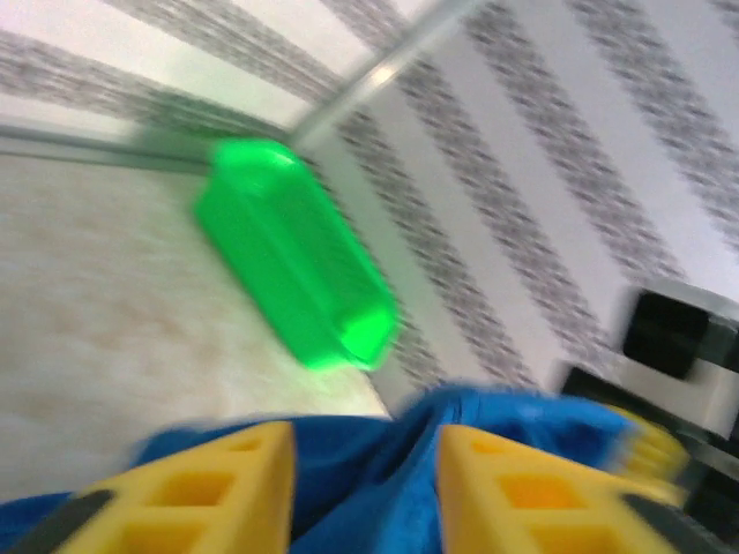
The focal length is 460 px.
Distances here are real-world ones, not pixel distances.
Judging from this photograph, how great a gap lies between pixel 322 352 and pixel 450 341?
28.3cm

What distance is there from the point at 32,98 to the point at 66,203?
111 millimetres

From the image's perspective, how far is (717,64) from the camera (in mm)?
610

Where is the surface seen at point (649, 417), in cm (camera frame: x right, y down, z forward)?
(14.6, 6.9, 22.8)

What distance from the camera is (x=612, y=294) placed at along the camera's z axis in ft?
2.297

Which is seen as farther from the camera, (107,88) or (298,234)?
(298,234)

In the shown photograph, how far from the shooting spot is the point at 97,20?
1.404 feet

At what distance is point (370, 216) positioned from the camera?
828 mm

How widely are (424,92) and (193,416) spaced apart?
60.8cm

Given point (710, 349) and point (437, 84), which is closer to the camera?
point (710, 349)

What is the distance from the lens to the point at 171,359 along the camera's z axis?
0.482 metres

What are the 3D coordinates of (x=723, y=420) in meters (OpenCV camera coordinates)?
(0.179, 0.069, 0.222)

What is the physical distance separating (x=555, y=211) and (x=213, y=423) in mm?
580

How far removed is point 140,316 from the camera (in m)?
0.478

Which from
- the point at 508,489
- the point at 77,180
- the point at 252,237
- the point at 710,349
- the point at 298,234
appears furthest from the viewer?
the point at 298,234

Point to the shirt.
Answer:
[508,427]

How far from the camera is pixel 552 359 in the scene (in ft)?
2.450

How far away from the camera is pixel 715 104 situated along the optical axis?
0.617 meters
